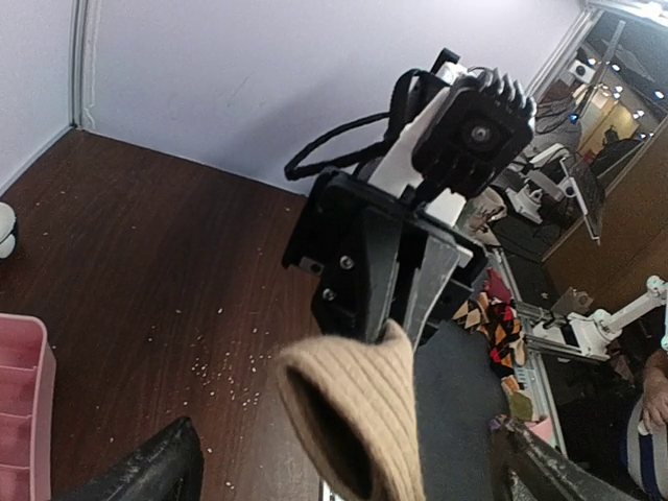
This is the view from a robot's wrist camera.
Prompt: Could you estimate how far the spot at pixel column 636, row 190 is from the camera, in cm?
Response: 205.0 centimetres

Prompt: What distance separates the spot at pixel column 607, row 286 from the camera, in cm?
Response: 210.6 centimetres

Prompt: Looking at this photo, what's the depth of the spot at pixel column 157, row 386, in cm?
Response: 41.7 centimetres

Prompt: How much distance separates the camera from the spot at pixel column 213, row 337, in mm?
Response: 505 millimetres

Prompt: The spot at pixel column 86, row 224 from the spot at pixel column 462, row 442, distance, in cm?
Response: 78.5 centimetres

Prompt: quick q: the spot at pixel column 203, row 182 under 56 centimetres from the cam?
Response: Nope

